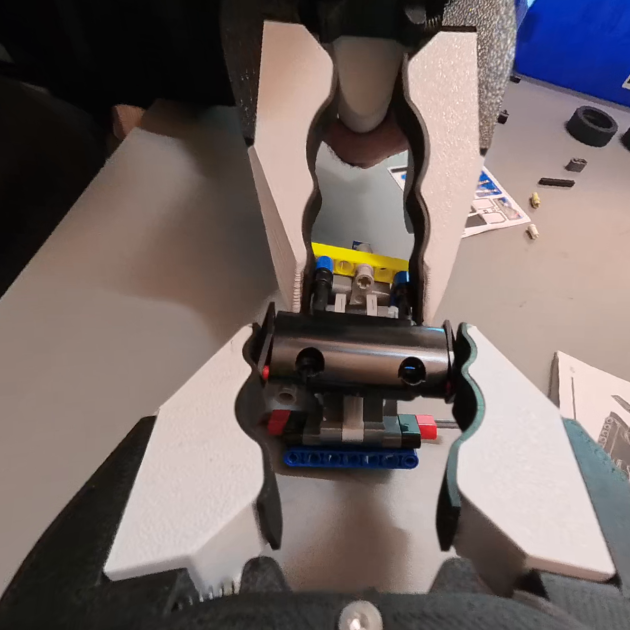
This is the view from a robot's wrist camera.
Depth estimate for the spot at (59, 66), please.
about 309 mm
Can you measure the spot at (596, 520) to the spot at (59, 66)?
about 392 mm
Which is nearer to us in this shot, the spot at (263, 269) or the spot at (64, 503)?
the spot at (64, 503)
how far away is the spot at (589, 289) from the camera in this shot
about 243 mm
